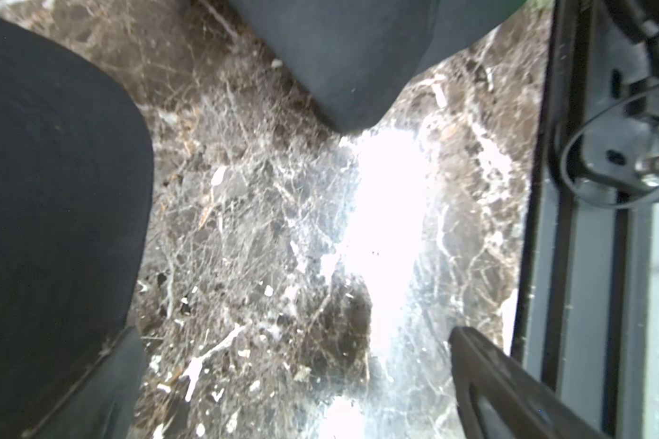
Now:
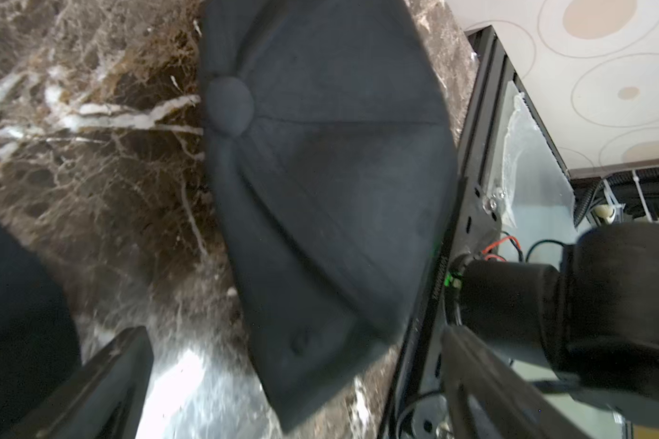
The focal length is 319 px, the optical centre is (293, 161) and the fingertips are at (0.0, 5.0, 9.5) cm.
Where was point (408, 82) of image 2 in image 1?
out of view
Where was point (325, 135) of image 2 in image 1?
out of view
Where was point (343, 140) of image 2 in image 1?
out of view
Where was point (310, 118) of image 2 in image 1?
out of view
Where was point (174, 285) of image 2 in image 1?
[215, 67]
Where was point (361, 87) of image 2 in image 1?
out of view
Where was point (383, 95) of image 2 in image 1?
out of view
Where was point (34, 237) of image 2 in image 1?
[90, 55]
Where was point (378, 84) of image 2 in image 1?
out of view
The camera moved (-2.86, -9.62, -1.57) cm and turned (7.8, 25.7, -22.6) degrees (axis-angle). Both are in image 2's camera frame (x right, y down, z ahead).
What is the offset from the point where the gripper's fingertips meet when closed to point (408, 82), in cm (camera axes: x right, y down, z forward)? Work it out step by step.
Match in image 1: out of view, so can't triangulate
Estimated depth ≈ 11.6 cm
Right of the camera ≈ 4.2 cm
Down from the camera ≈ -2.7 cm
Offset = (right, down, depth) - fingertips = (4.2, -2.7, 11.6) - (0.0, 5.0, 9.5) = (4.2, -7.7, 2.1) cm
Would closing now pinch that exact spot? no
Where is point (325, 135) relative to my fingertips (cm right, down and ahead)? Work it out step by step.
Match in image 1: out of view, so can't triangulate
Estimated depth ≈ 10.3 cm
Right of the camera = (x - centre x) · depth / focal length = (325 - 293) · 10.3 / 319 = 1.0 cm
Down from the camera = (y - centre y) · depth / focal length = (135 - 161) · 10.3 / 319 = -0.8 cm
Offset = (right, down, depth) - fingertips = (1.0, -0.8, 10.3) - (0.0, 5.0, 9.5) = (1.0, -5.8, 0.8) cm
Would closing now pinch that exact spot? no
